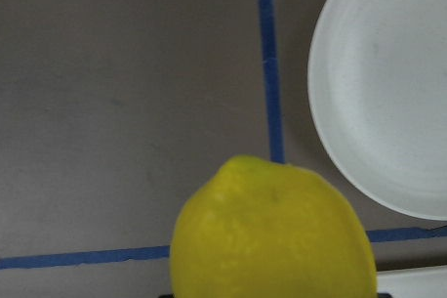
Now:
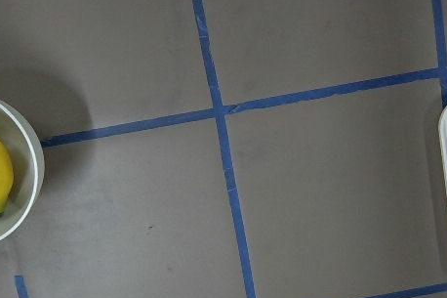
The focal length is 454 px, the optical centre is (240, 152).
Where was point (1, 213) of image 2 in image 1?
out of view
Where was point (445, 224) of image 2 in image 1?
out of view
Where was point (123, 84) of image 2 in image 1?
out of view
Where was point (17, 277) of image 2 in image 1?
out of view
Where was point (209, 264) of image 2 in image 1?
out of view
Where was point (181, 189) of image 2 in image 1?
out of view
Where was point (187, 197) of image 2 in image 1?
out of view
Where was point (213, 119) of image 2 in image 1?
out of view
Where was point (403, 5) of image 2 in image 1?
[229, 152]
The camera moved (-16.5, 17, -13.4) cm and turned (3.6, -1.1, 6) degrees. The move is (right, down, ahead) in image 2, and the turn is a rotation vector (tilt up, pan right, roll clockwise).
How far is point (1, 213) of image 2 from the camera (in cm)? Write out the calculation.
Match in image 1: out of view, so can't triangulate
Estimated depth ≈ 45.7 cm
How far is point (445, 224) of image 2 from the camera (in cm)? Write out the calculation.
Match in image 1: out of view, so can't triangulate
Estimated depth ≈ 49.9 cm
